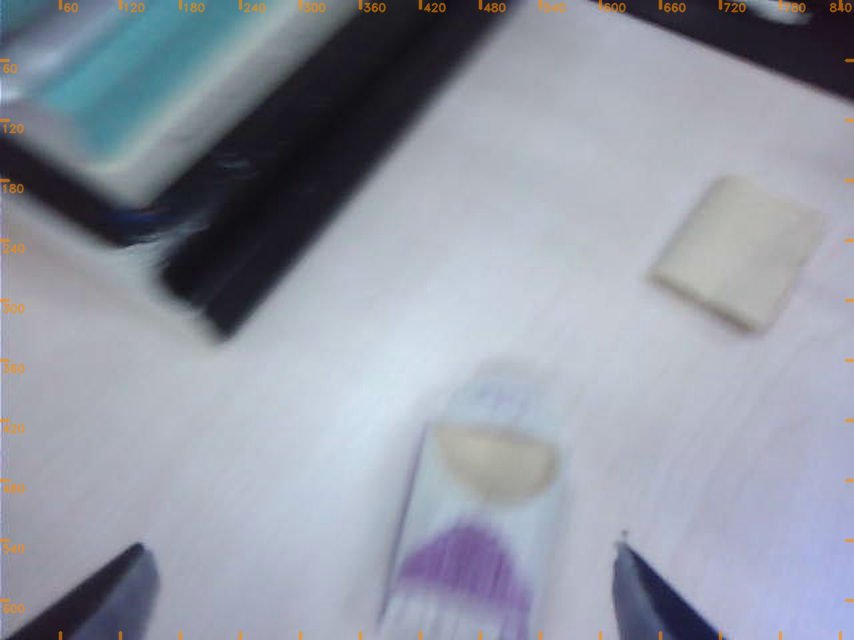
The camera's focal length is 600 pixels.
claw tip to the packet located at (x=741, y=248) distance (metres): 0.244
